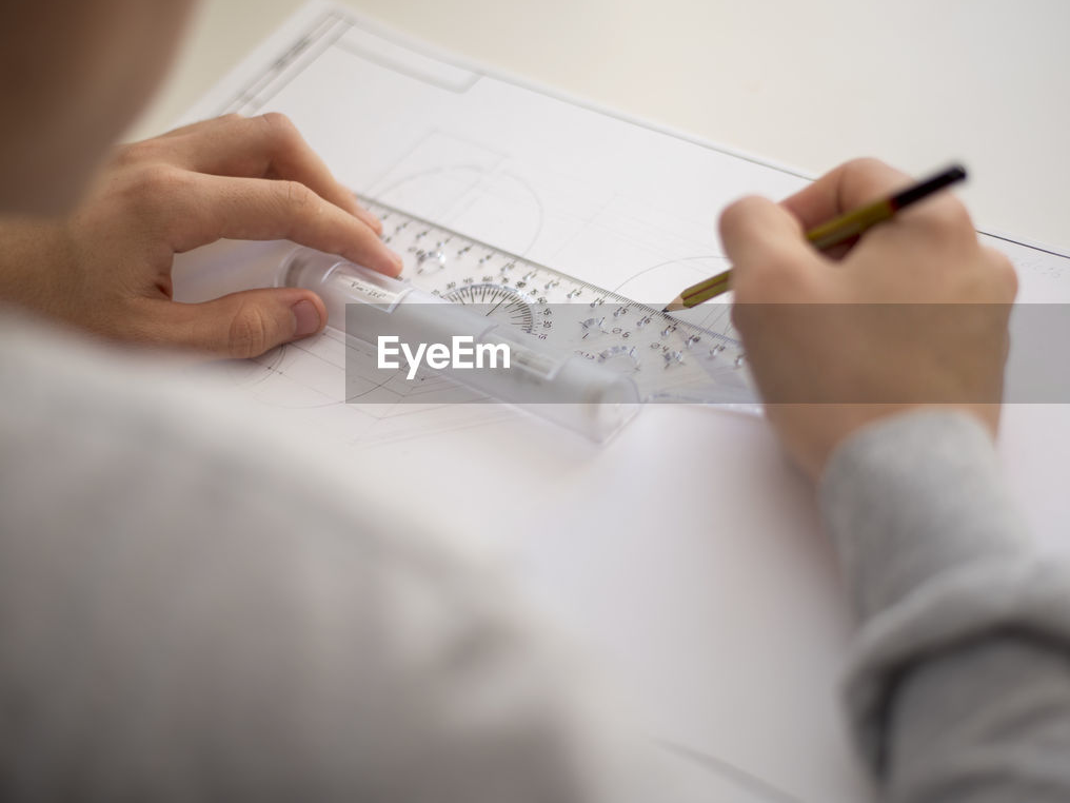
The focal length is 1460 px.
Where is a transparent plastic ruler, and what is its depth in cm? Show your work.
Pixel: (572, 313)
Edges: (362, 200), (755, 394)
Span in the image = √((755 - 362)² + (394 - 200)²) = 438 px
Physical span ≈ 16.2 cm
Depth = focal length × physical span / span in the image = 1460 × 16.2 / 438 = 54.0 cm
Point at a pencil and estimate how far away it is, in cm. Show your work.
Pixel: (834, 233)
Edges: (661, 311), (963, 171)
Span in the image = √((963 - 661)² + (311 - 171)²) = 333 px
Physical span ≈ 10.9 cm
Depth = focal length × physical span / span in the image = 1460 × 10.9 / 333 = 47.8 cm
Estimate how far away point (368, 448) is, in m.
0.50
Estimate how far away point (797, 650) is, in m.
0.44
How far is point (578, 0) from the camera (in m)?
0.68
